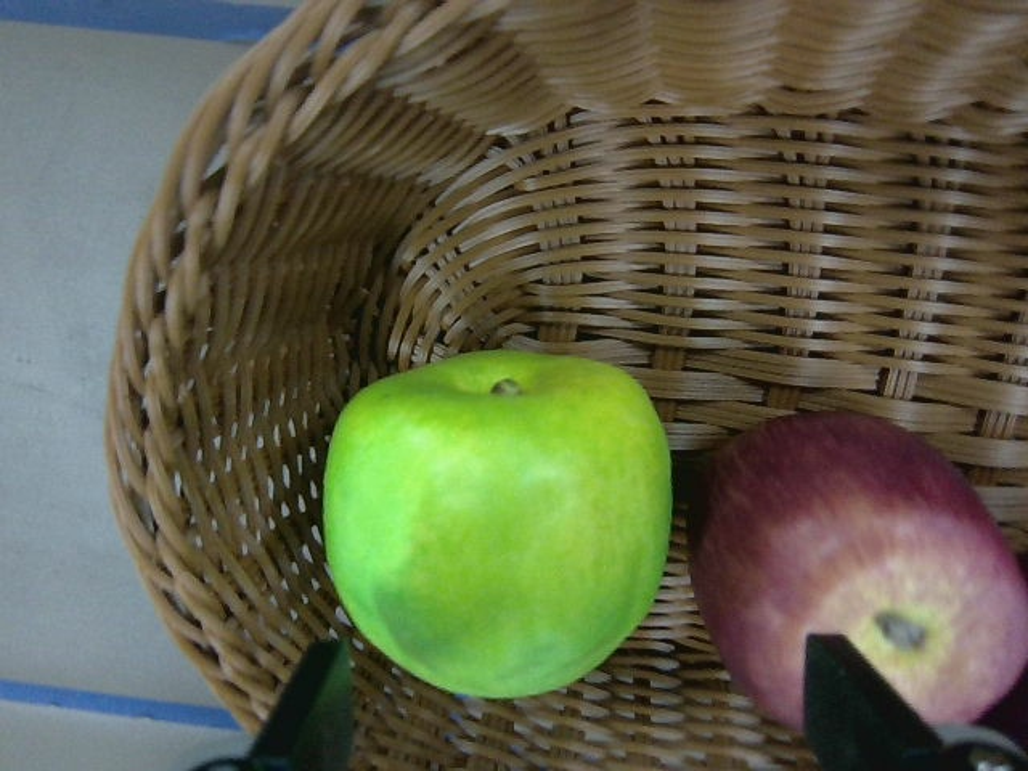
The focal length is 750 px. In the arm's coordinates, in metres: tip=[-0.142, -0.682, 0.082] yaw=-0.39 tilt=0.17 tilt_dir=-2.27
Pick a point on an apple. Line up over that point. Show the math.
Apple: at (498, 481)
Going straight down, the gripper lands at: (572, 646)
Error right in the image ≈ -0.015 m
Error up in the image ≈ 0.038 m
Image right, in the arm's axes = (cos(yaw), sin(yaw)) = (cos(-0.39), sin(-0.39)) = (0.925, -0.380)
Image up, in the arm's axes = (-sin(yaw), cos(yaw)) = (0.380, 0.925)
Move = error right × image right + error up × image up = -0.015 × (0.925, -0.380) + 0.038 × (0.380, 0.925) = (0.001, 0.041) m
New position = tip + move = (-0.142, -0.682) + (0.001, 0.041) = (-0.141, -0.641) m
Length of the move = √(0.001² + 0.041²) = 0.041 m
Already lined up (within 0.02 m)? 0.041 ≥ 0.02, so no
